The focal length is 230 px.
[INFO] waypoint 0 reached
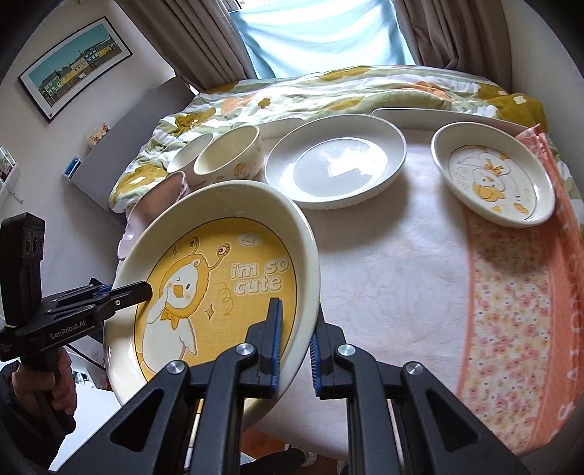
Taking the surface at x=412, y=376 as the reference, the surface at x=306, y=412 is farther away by 8 centimeters.
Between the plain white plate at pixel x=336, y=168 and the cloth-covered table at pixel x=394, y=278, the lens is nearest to the cloth-covered table.
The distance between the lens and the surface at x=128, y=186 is 73 centimeters.
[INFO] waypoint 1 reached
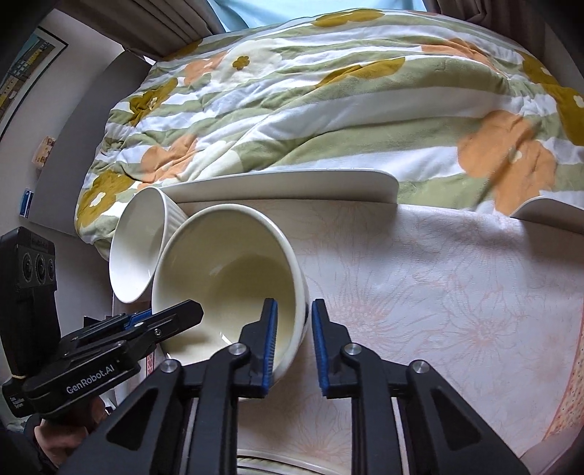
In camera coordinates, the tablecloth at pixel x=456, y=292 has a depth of 11 centimeters.
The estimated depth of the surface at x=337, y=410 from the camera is 12 centimeters.
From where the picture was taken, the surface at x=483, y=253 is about 11 centimeters away.
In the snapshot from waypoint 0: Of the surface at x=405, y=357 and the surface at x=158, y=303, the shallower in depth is the surface at x=405, y=357.
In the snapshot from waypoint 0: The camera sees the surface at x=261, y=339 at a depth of 9 centimeters.
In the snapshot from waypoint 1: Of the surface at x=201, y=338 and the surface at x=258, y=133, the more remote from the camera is the surface at x=258, y=133.
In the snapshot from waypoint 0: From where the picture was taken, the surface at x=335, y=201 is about 20 centimeters away.
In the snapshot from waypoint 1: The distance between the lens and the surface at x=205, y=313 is 15 centimeters.
